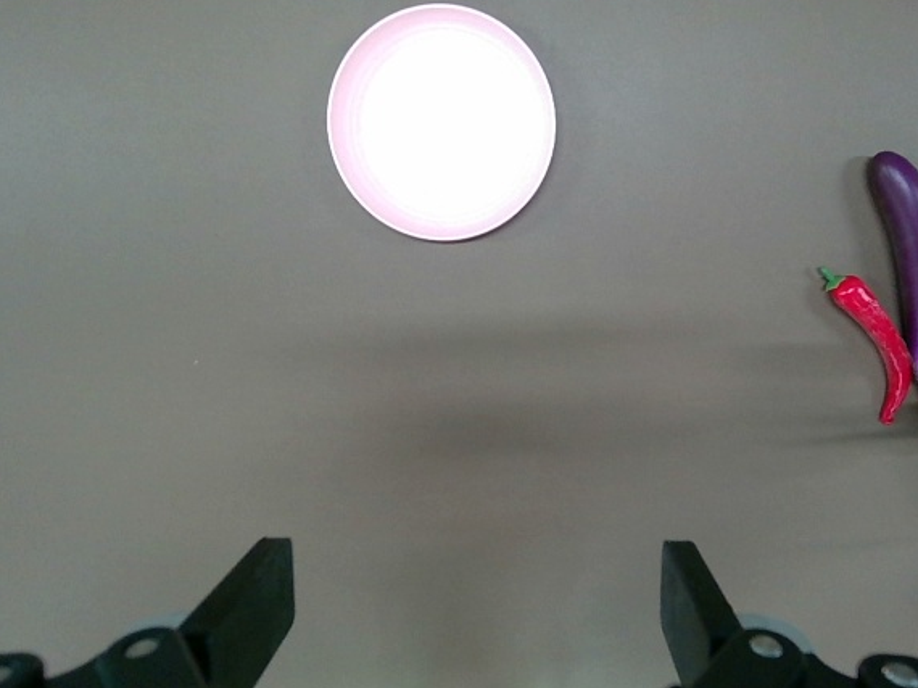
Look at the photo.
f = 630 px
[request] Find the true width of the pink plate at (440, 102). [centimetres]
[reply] about 19.7 centimeters
